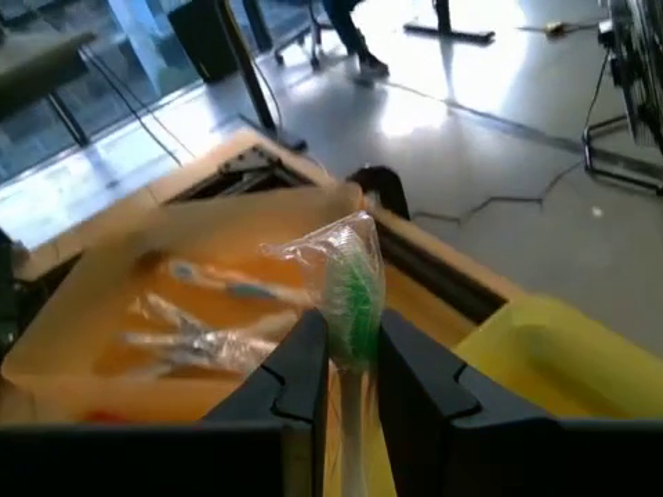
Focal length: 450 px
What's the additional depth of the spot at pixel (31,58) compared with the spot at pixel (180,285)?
36 centimeters
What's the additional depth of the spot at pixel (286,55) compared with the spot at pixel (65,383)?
326 centimeters
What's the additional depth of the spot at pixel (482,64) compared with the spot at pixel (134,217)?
208 centimeters
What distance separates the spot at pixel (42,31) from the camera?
97 centimeters
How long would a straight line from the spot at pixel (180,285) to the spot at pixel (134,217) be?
10 centimeters
